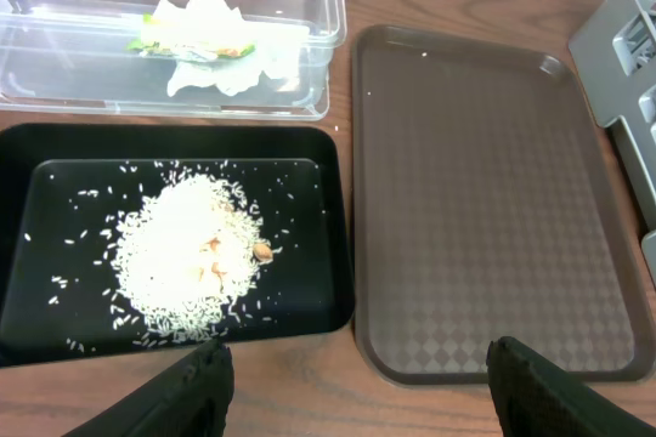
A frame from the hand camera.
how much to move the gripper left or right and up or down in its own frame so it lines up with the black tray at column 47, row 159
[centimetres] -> left by 27.0 and down by 3.1
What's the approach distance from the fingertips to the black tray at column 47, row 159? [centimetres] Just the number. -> 25.7
